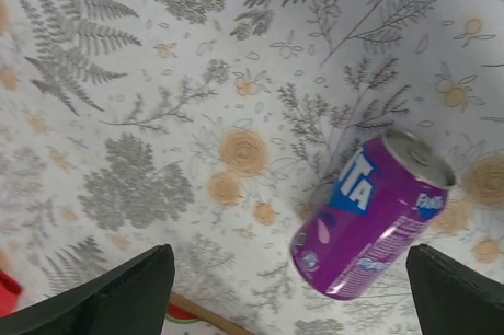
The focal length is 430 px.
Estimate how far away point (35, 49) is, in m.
0.346
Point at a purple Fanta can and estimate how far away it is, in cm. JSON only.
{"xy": [390, 189], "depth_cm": 24.4}
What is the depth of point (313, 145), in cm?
31.5
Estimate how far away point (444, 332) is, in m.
0.113
